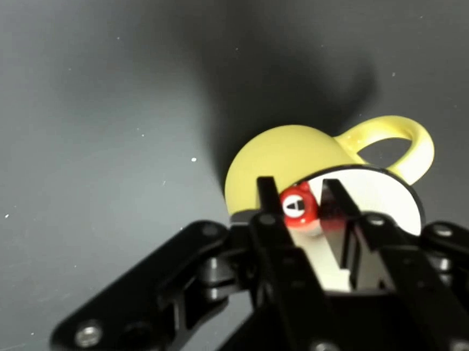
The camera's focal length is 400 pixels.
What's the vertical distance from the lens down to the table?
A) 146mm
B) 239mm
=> B
